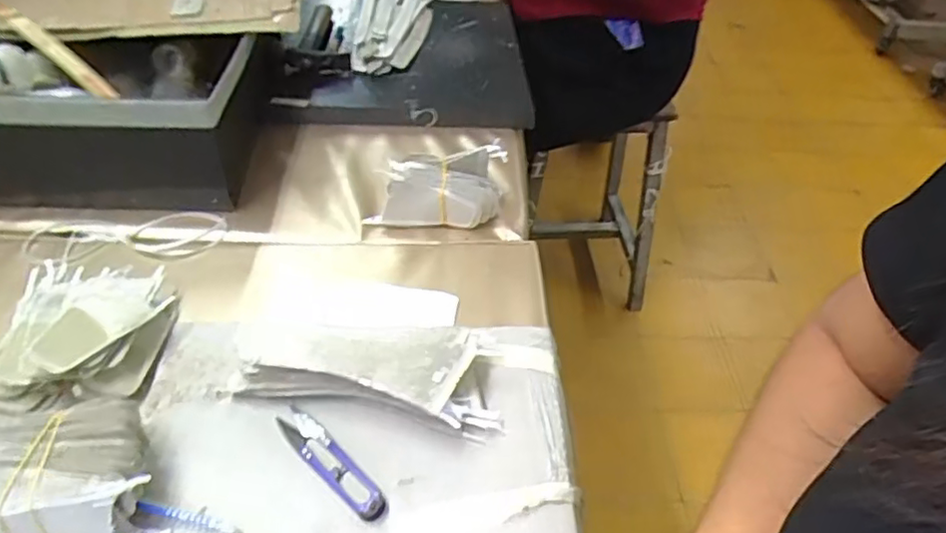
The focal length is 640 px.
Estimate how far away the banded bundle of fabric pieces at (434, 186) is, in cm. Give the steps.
Opposite edges: (363, 223), (506, 153)
Real size ~ 15.0 cm
Size in the image = sqrt((506 - 363)**2 + (223 - 153)**2) = 159 px
Distance = focal length * real size / size in the image = 640 * 15.0 / 159 = 60.4 cm
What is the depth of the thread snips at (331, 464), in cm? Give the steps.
Opposite edges: (287, 416), (381, 517)
Real size ~ 9.0 cm
Size in the image = sqrt((381 - 287)**2 + (517 - 416)**2) = 138 px
Distance = focal length * real size / size in the image = 640 * 9.0 / 138 = 41.7 cm
